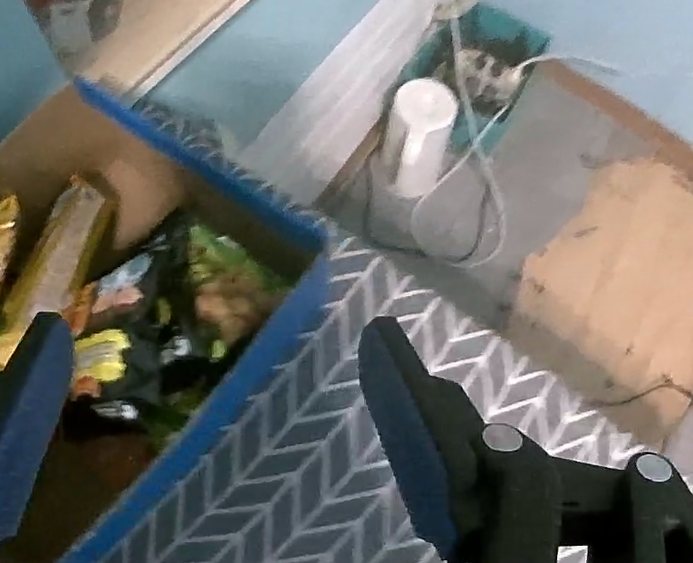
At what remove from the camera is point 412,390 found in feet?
0.323

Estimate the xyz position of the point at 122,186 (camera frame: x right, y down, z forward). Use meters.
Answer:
(-0.186, -0.078, 0.435)

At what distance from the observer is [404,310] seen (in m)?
0.413

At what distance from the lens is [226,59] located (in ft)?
1.920

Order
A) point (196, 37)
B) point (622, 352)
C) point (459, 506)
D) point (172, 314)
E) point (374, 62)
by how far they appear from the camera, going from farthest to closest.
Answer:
1. point (622, 352)
2. point (374, 62)
3. point (196, 37)
4. point (172, 314)
5. point (459, 506)

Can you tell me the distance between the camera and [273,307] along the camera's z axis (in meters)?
0.340

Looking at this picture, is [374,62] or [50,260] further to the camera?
[374,62]

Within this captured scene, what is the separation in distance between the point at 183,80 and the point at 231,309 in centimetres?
32.0

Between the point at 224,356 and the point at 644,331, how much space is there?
1.150 metres

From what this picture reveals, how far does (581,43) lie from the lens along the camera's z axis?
1.223m

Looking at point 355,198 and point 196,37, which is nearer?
point 196,37

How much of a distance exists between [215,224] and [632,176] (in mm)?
1244

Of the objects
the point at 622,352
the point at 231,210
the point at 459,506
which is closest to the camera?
the point at 459,506

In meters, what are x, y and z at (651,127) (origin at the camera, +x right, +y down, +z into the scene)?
(0.823, -0.351, 1.274)

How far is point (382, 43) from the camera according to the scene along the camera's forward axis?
100.5 centimetres

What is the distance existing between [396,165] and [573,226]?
1.564ft

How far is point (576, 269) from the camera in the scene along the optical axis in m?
1.205

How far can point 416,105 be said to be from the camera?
1.021 metres

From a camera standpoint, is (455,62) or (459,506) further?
(455,62)

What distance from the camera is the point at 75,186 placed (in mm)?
382

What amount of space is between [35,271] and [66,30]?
0.257 metres

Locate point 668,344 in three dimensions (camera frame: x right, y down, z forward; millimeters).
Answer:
(759, 174, 1149)

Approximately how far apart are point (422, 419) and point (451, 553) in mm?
24
